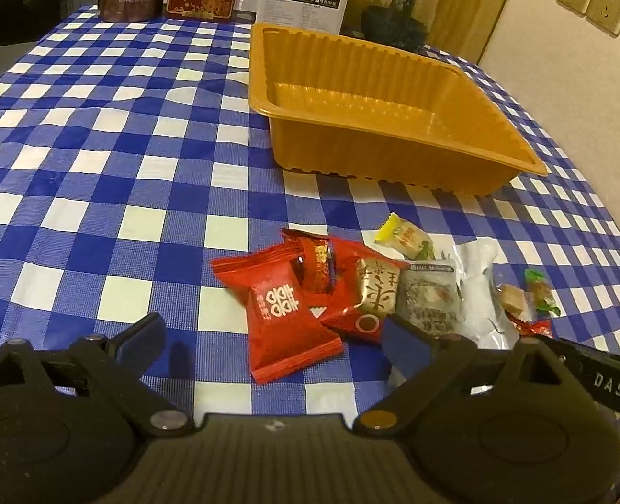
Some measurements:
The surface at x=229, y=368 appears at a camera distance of 17 cm.
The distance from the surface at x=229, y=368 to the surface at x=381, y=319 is 8 cm.
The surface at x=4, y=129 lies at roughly 22 cm from the camera.
